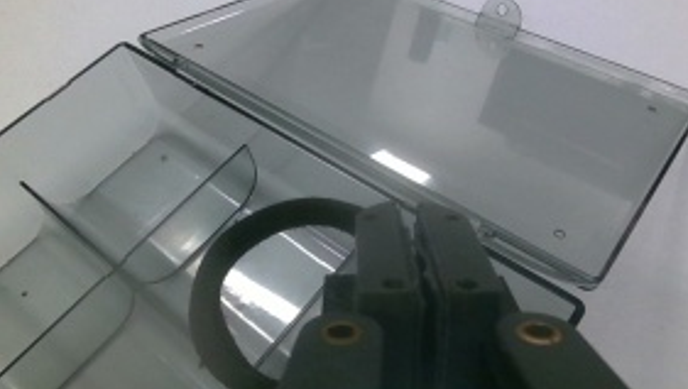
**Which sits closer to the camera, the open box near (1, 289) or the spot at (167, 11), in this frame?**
open box near (1, 289)

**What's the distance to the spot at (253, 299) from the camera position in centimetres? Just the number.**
17.9

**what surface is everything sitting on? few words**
a plain whitish surface

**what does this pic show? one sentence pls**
A dark gripper holds a dark ring-shaped item over an open, clear plastic box with dividers and a hinged lid.

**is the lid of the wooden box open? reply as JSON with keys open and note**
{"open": true, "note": "the box is clear plastic, not wood"}

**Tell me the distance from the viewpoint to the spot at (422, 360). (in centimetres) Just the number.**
7.8

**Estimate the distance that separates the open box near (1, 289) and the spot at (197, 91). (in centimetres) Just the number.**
10.5

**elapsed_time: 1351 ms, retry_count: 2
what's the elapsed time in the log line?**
The elapsed time is 1351 ms.

